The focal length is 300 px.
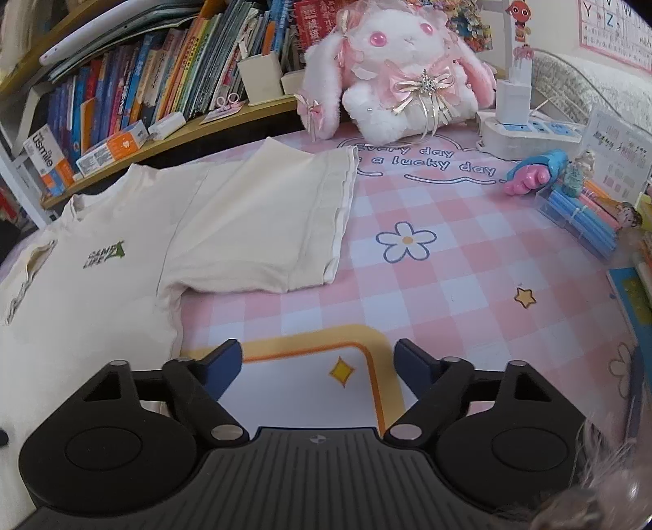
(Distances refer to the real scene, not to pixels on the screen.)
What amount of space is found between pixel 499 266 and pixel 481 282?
0.021 metres

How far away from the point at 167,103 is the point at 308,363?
48.8cm

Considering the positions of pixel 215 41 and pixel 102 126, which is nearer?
pixel 215 41

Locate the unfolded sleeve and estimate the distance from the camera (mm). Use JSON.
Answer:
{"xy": [281, 220], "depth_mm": 262}

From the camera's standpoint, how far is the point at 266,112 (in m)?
0.388

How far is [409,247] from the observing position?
0.694 ft

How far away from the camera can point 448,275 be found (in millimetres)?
189

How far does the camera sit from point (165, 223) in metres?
0.306

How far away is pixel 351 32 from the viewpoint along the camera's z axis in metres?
0.251

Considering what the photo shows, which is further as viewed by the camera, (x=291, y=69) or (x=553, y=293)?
(x=291, y=69)

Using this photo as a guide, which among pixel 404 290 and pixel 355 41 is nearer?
pixel 404 290

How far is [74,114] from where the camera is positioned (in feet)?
1.279

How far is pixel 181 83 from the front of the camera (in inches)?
15.71

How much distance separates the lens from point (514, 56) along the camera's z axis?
276mm

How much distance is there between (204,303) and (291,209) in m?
0.113

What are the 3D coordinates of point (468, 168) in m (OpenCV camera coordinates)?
(0.151, -0.101, 0.260)

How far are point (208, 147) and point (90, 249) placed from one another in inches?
9.48

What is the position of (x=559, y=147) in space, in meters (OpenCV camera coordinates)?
(0.260, -0.131, 0.223)
